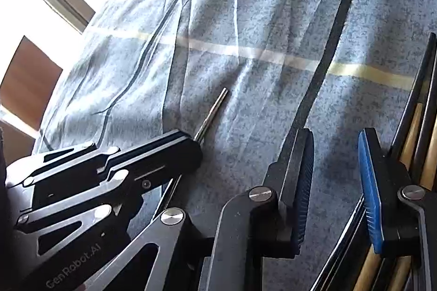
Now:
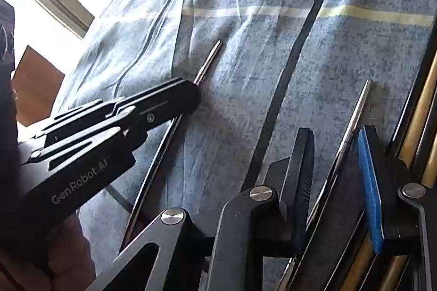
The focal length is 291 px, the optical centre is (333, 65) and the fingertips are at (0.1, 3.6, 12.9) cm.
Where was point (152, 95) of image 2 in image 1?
[147, 156]
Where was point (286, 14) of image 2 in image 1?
[292, 64]
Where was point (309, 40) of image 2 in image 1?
[317, 103]
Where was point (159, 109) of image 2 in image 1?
[156, 174]
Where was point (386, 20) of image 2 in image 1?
[406, 88]
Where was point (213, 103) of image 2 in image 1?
[211, 159]
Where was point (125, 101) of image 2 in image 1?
[116, 159]
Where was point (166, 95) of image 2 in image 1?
[163, 157]
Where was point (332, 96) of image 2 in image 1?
[341, 175]
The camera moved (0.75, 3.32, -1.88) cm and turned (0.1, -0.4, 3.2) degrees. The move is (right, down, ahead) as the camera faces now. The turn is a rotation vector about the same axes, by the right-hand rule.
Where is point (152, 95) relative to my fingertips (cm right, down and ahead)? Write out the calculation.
Same point in image 1: (147, 156)
Lens distortion: too large to triangulate
Depth by eye ≈ 14.1 cm
Right of the camera ≈ -10.2 cm
Down from the camera ≈ 1.7 cm
From the fingertips = (right, down, depth) - fingertips = (-10.2, 1.7, 14.1) - (0.1, 3.6, 12.9) = (-10.3, -1.9, 1.2) cm
Is that point where the fingertips would close? no
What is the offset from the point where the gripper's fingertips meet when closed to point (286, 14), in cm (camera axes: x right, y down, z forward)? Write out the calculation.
Same point in image 1: (292, 64)
Lens distortion: small
Corrected for the turn = (292, 64) rotated by (-0.1, 0.4, -3.2) degrees = (294, 67)
Parallax in y = 67 - 14 = 53 px
Pixels from centre = 67 - 65 = 2 px
Depth = (focal length * move down - pixels from centre * move ahead) / parallax = (291 * 3.32 - 2 * (-1.88)) / 53 = (966.12 - (-3.76)) / 53 = 969.88 / 53 = 18.3 cm
Right of the camera = (x - centre x) * depth / focal length = (286 - 333) * 18.3 / 291 = -3.0 cm
Down from the camera = (y - centre y) * depth / focal length = (14 - 65) * 18.3 / 291 = -3.2 cm
From the fingertips = (right, down, depth) - fingertips = (-3.0, -3.2, 18.3) - (0.1, 3.6, 12.9) = (-3.1, -6.8, 5.4) cm
Is that point where the fingertips would close? no
